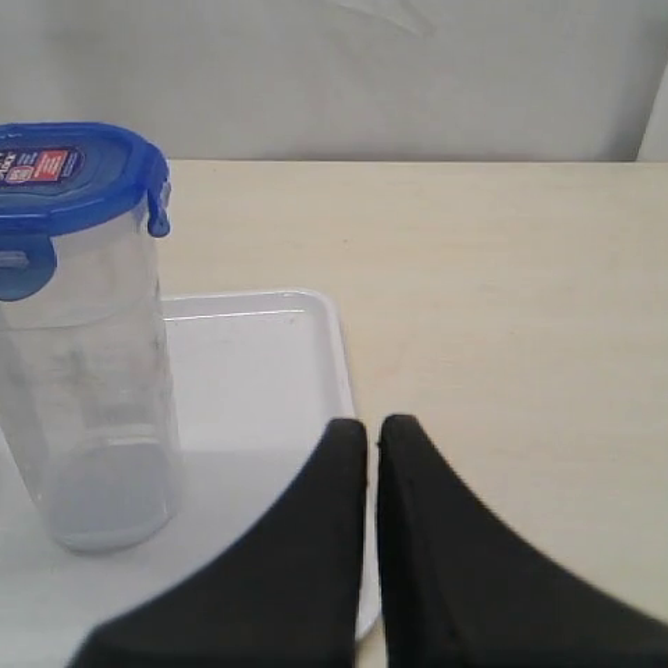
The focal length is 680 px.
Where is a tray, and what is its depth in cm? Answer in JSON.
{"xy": [4, 599], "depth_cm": 29.4}
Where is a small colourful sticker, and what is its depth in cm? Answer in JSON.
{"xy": [13, 167], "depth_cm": 25.0}
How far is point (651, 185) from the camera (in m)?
0.654
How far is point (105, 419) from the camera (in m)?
0.288
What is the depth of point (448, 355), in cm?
42.6
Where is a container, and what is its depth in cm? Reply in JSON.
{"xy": [35, 221], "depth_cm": 22.1}
